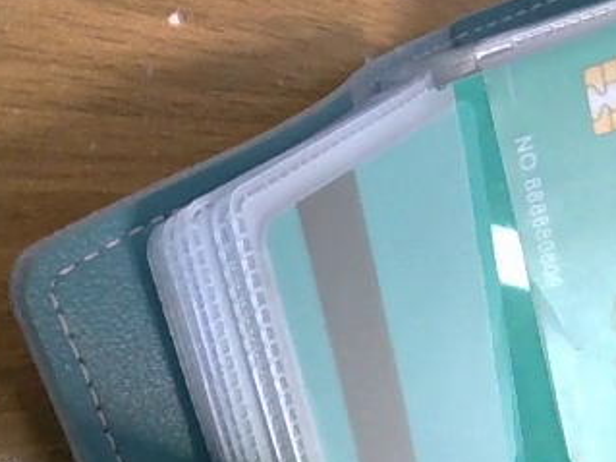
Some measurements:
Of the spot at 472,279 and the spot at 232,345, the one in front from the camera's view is the spot at 232,345.
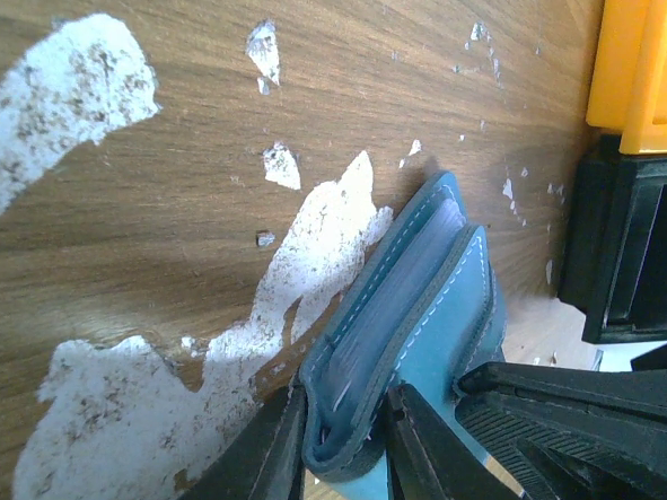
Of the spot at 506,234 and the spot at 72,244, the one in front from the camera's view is the spot at 72,244.
